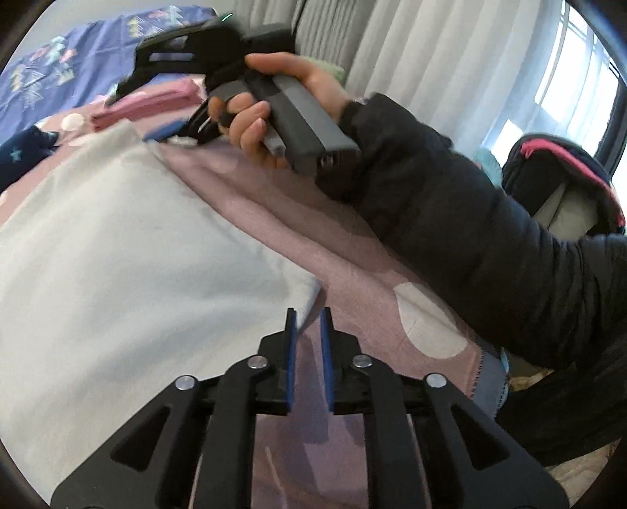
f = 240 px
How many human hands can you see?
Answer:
You can see one human hand.
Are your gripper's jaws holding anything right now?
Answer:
No, they're empty.
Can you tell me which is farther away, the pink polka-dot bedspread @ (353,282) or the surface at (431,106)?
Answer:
The surface at (431,106)
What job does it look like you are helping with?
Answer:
It looks like handling or folding laundry on a bed.
